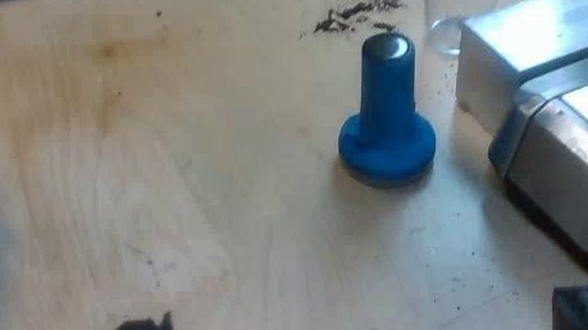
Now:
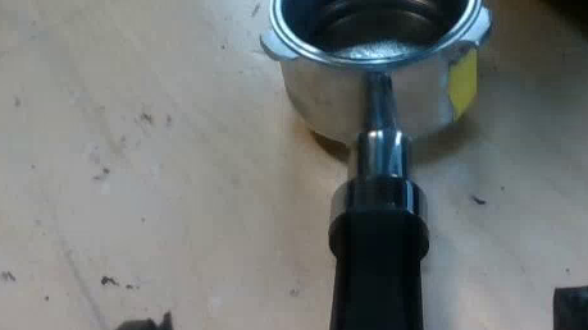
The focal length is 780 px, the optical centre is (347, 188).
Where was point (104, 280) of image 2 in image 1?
out of view
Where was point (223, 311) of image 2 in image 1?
out of view
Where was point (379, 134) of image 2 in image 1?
out of view
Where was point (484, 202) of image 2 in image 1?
out of view
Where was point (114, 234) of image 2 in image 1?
out of view
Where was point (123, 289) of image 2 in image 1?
out of view
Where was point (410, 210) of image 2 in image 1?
out of view
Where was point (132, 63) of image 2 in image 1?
out of view
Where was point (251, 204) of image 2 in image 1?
out of view
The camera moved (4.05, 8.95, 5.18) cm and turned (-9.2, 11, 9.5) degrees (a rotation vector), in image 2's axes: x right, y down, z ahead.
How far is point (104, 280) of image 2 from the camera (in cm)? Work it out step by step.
Same point in image 1: out of view, so can't triangulate
Depth by eye ≈ 21.1 cm
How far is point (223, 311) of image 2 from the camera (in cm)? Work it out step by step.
Same point in image 1: out of view, so can't triangulate
Depth by eye ≈ 20.6 cm
